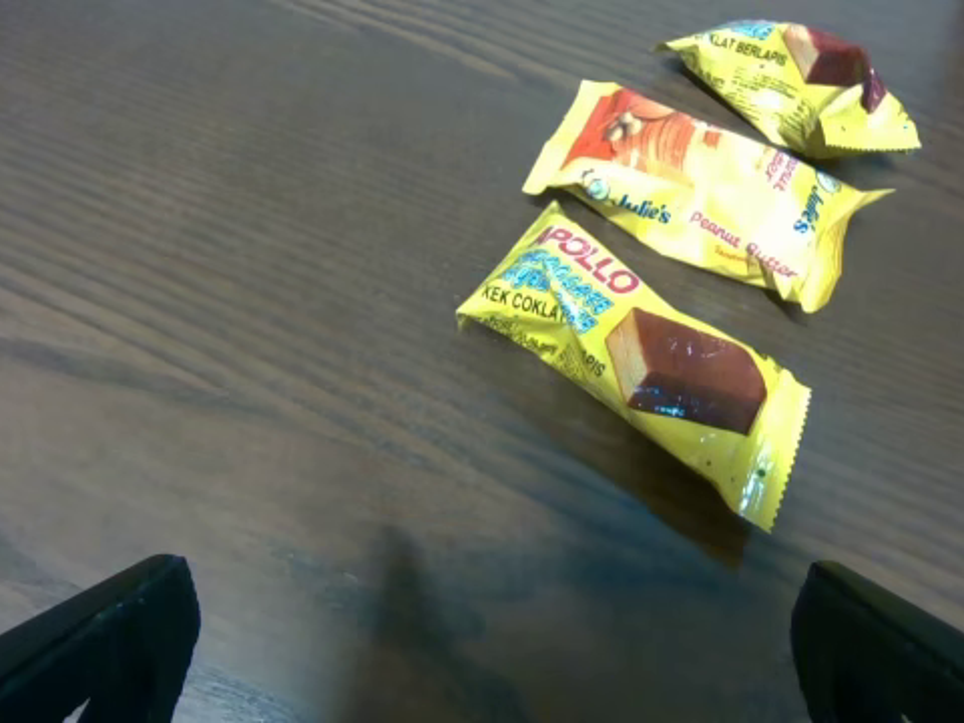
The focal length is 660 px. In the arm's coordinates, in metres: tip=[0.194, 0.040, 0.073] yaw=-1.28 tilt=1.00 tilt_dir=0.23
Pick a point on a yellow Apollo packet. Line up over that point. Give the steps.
Yellow Apollo packet: at (697, 390)
Spot straight below the gripper: (454, 660)
Gap right in the image: about 0.066 m
Gap up in the image: about 0.069 m
Image right, in the arm's axes = (cos(yaw), sin(yaw)) = (cos(-1.28), sin(-1.28)) = (0.287, -0.958)
Image up, in the arm's axes = (-sin(yaw), cos(yaw)) = (0.958, 0.287)
Move = gap right * image right + gap up * image up = 0.066 * (0.287, -0.958) + 0.069 * (0.958, 0.287) = (0.085, -0.043) m
New position = tip + move = (0.194, 0.040) + (0.085, -0.043) = (0.279, -0.003) m
Length of the move = sqrt(0.085^2 + (-0.043)^2) = 0.095 m
Lined up already (within 0.02 m)? 0.095 >= 0.02, so no
